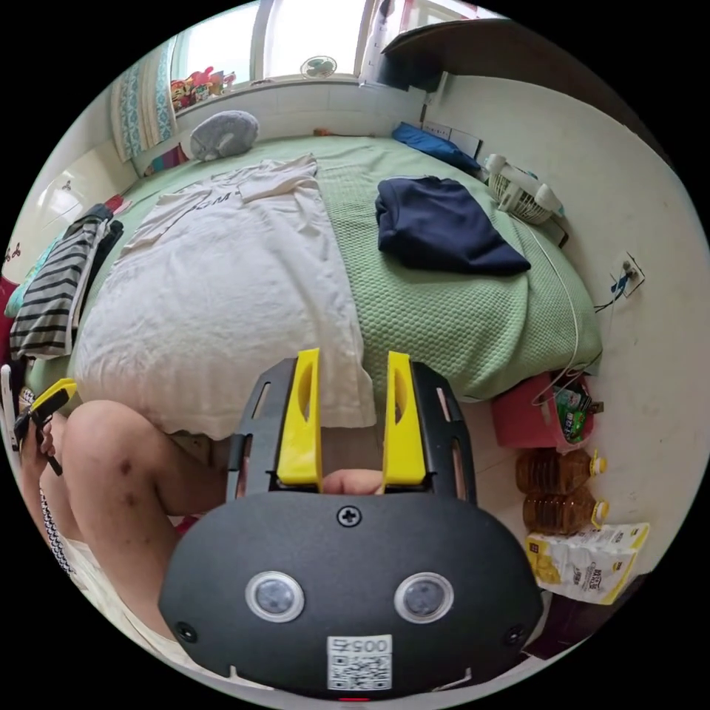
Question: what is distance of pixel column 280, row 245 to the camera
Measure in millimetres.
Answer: It's about 266 millimetres away.

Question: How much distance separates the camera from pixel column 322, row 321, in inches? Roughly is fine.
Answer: Depth: 9 inches.

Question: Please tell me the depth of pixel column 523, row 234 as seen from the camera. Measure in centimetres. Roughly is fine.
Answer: 37 centimetres or so.

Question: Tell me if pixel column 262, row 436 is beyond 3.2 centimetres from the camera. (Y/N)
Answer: Y

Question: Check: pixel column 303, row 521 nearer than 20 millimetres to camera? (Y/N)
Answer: N

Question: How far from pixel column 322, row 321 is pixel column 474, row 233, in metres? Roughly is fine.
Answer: Straight line: 0.33 metres.

